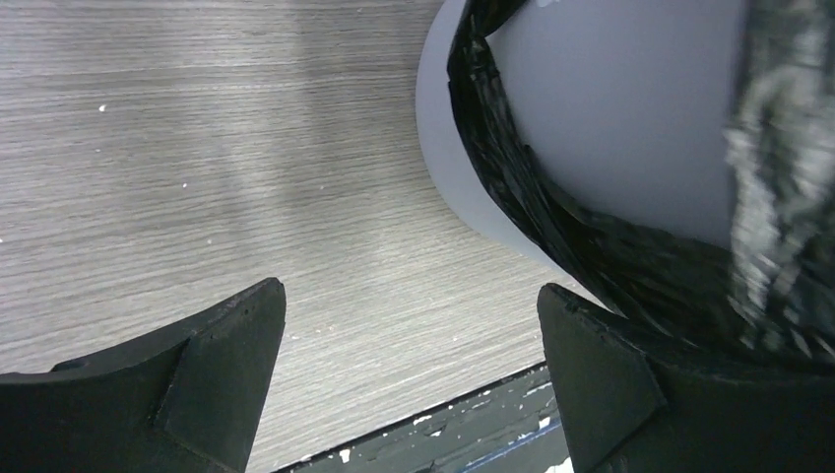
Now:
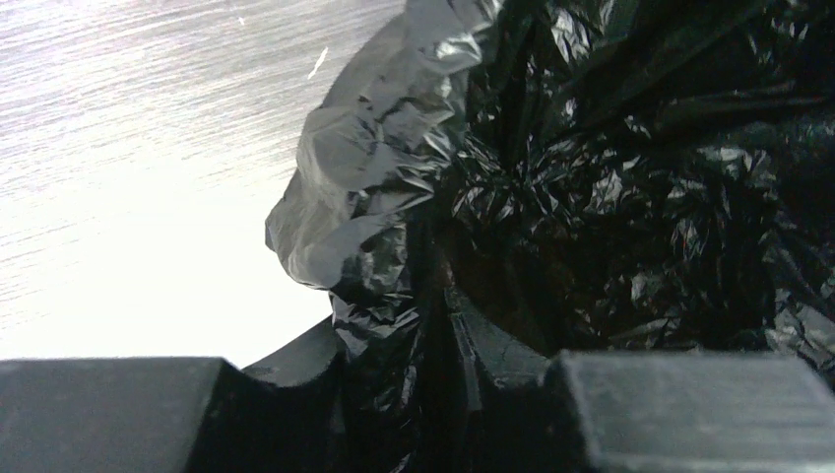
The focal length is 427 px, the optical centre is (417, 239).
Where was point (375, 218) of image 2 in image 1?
moved
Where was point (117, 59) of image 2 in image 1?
out of view
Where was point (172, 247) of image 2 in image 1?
out of view
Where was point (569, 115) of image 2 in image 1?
out of view
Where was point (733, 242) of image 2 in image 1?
out of view
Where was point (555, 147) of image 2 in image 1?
out of view
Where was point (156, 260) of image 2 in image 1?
out of view
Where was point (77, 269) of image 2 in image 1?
out of view
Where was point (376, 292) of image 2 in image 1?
moved
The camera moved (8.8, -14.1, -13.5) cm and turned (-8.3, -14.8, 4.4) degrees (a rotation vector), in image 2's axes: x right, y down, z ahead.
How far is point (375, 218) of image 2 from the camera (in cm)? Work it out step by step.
Match in image 1: it moved, so can't triangulate
Estimated depth ≈ 10.7 cm
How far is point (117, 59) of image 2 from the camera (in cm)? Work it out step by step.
Match in image 1: out of view, so can't triangulate
Estimated depth ≈ 27.8 cm
